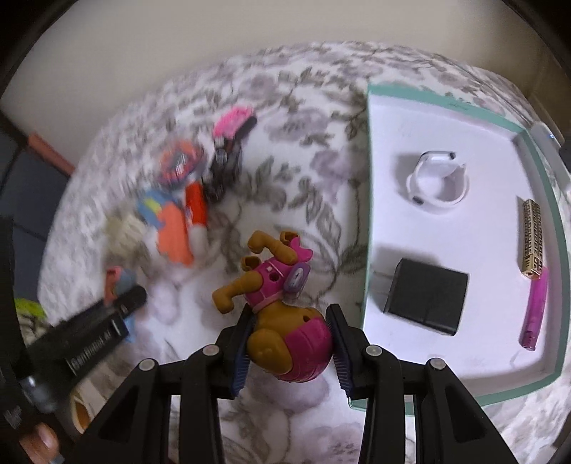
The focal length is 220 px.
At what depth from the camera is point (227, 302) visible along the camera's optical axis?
0.109 meters

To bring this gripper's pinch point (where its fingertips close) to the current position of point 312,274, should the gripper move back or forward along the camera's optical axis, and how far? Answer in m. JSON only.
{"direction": "forward", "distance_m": 0.038}

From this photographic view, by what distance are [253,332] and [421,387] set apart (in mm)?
74

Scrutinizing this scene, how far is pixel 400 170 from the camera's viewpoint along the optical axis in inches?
6.77

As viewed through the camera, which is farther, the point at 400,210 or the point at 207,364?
the point at 400,210

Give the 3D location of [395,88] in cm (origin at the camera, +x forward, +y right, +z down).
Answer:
(17.1, 11.7, -17.9)

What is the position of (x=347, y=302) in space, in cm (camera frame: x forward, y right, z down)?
(15.5, 4.3, 3.8)

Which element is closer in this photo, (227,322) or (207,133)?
(227,322)

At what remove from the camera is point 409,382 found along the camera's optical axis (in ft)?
0.202

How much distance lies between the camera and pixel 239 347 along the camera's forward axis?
8.0cm

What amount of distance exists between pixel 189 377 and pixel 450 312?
0.140 m

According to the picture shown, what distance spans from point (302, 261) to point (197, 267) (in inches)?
4.90

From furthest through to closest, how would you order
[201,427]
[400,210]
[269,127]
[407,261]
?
[269,127] > [400,210] > [407,261] > [201,427]

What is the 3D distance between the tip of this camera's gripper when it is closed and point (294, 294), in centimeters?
3.0

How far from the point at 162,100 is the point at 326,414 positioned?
24.25 inches

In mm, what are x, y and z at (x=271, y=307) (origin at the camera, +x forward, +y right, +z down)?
(100, -8, 26)

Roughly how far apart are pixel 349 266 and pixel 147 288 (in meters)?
0.207

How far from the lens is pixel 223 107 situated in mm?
267

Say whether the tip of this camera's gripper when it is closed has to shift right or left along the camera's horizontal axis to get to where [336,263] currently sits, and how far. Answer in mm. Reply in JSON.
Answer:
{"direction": "right", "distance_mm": 35}

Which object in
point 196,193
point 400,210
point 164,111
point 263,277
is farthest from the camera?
point 164,111

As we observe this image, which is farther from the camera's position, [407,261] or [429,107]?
[429,107]

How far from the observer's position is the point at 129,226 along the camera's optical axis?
0.677 ft

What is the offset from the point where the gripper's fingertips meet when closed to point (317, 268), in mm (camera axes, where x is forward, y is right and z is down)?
(38, 21, -23)

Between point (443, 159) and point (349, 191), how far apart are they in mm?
88

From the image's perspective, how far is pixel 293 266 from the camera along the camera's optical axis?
4.23 inches

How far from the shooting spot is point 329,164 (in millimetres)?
193

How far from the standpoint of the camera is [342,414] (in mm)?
129
